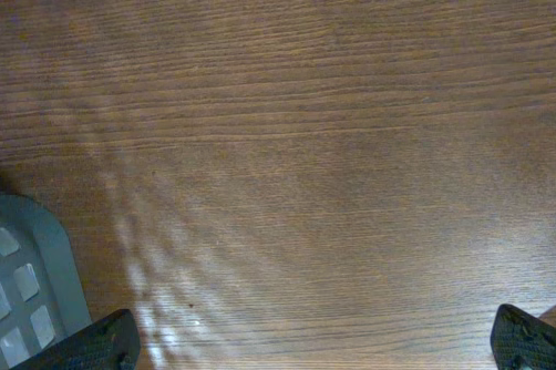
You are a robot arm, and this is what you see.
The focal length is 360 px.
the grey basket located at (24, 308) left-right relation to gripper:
Left
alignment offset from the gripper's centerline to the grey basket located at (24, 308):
18.2 cm left, then 8.6 cm down
